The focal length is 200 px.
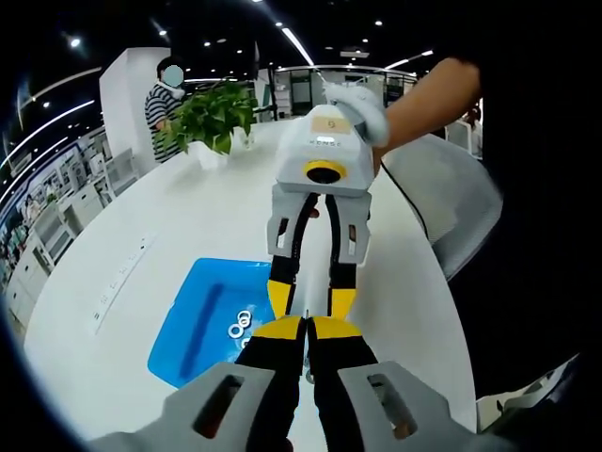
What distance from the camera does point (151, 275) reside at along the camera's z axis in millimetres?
278

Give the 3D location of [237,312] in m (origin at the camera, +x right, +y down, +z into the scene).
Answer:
(-0.087, 0.110, 0.229)

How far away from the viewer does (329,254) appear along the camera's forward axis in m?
0.307

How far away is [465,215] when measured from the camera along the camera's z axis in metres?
0.256

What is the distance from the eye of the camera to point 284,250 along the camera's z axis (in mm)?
170

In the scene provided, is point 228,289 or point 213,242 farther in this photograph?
point 213,242

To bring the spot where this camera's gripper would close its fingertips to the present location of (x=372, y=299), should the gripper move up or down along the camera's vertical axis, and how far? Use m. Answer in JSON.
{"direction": "down", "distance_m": 0.036}

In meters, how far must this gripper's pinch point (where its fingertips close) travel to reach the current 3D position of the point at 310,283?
0.151

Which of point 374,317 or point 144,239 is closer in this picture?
point 374,317

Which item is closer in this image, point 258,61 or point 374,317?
point 374,317

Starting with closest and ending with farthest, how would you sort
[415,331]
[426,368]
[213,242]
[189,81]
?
[426,368] < [415,331] < [213,242] < [189,81]

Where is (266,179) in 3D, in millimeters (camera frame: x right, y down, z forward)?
(-110, -136, 551)

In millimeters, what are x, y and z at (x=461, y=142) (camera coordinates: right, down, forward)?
(1725, -927, 1537)

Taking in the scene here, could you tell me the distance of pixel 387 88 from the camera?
4.260 meters

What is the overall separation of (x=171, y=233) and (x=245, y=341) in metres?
0.318

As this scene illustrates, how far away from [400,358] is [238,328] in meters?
0.193

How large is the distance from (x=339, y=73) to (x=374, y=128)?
6.209m

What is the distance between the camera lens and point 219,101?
51.3 cm

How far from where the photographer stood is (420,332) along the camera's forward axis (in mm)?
186

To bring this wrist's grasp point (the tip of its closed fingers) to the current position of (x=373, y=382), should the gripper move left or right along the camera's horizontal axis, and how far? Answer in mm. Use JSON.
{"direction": "right", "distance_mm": 20}

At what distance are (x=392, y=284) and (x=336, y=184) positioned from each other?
7.21 inches

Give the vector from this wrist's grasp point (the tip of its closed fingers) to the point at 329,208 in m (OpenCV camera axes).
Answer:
(0.019, -0.075, 0.063)

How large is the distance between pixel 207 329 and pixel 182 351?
48 millimetres

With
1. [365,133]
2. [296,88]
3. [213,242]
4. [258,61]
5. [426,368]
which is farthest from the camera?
[296,88]

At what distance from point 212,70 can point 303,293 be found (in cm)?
564.3

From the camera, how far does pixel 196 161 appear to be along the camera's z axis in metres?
0.828

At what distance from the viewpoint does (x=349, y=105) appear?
120 mm
